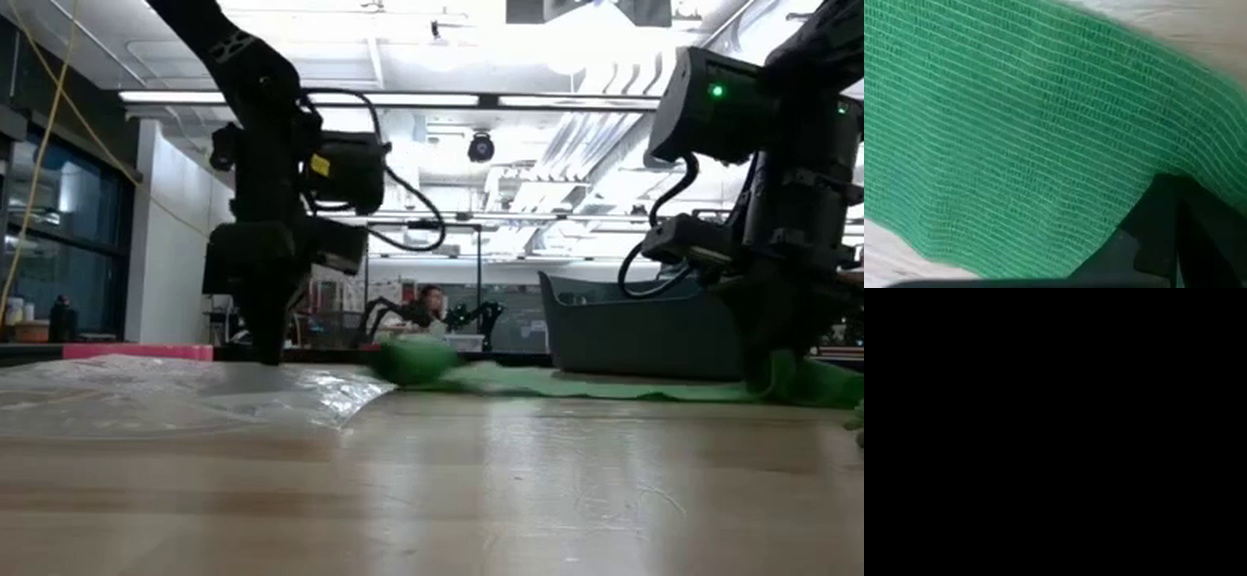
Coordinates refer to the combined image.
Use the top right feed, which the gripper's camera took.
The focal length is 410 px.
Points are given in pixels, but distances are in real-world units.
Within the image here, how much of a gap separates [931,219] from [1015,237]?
1.07 inches

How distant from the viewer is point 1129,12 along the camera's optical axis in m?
0.083

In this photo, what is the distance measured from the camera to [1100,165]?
0.105 m

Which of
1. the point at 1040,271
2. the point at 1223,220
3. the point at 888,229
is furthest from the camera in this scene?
the point at 888,229

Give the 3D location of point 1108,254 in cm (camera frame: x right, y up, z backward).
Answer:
(0.9, -1.8, -6.6)

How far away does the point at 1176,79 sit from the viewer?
0.085 meters

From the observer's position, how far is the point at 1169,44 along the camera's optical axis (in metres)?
0.082

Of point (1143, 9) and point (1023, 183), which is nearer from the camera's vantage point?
point (1143, 9)

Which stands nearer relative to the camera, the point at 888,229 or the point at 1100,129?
the point at 1100,129

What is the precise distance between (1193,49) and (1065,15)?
29 mm

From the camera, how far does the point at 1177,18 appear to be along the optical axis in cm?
7.9

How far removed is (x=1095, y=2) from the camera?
0.279ft

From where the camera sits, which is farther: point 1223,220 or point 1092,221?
point 1092,221

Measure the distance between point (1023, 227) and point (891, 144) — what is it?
0.147 ft

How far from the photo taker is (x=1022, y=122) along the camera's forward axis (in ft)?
0.354

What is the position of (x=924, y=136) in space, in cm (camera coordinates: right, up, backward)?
(-3.5, 0.2, -12.1)

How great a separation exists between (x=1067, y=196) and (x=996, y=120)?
0.028 m

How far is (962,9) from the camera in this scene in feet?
0.329

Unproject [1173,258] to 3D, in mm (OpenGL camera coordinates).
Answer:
(19, -19, -65)

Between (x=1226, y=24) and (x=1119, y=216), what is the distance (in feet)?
0.185

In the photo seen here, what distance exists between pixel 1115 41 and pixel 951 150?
0.057 metres

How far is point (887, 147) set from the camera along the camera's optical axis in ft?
0.424

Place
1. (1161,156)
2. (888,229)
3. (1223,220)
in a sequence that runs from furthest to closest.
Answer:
1. (888,229)
2. (1161,156)
3. (1223,220)
